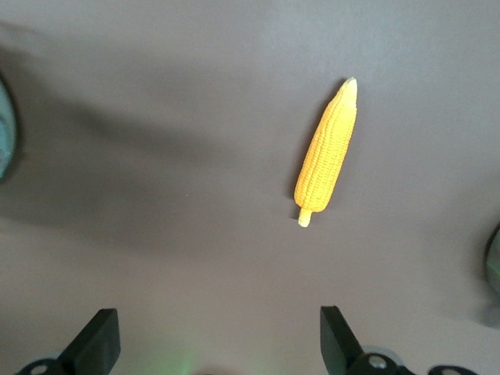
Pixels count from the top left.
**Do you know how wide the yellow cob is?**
4.6 centimeters wide.

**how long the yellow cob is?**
21.2 centimeters or so.

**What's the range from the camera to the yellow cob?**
44.0 centimeters.

